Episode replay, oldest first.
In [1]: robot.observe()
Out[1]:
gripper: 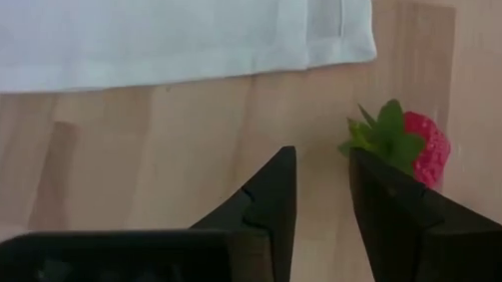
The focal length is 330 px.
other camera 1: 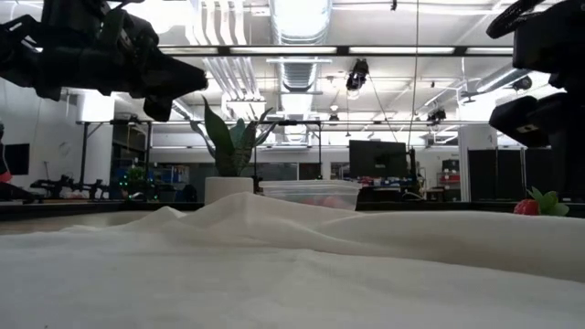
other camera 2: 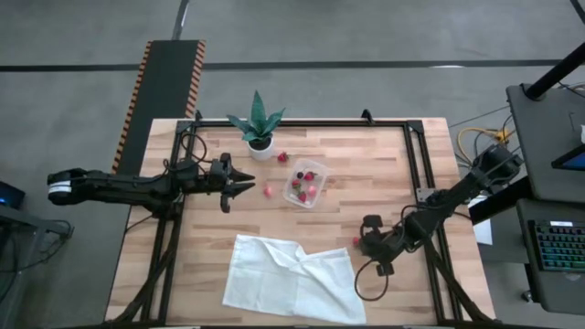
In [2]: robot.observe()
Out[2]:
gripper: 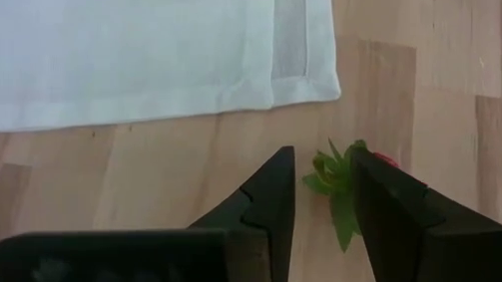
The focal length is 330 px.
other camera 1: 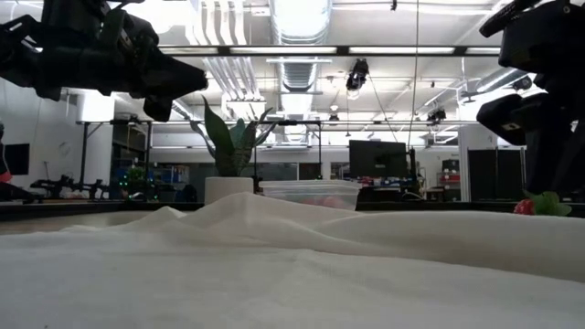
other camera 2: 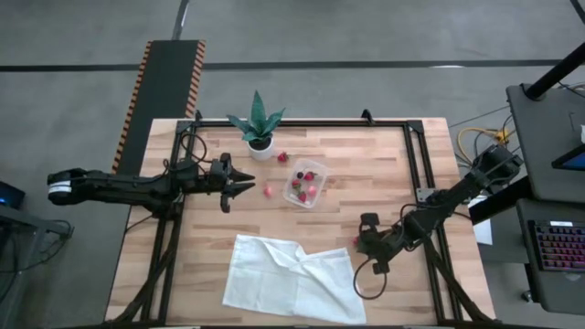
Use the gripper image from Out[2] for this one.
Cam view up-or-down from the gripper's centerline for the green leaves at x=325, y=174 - down
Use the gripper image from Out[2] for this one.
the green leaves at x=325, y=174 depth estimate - 15 cm
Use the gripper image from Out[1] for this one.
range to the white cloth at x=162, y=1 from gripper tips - 11 cm
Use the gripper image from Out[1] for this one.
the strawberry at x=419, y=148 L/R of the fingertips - right
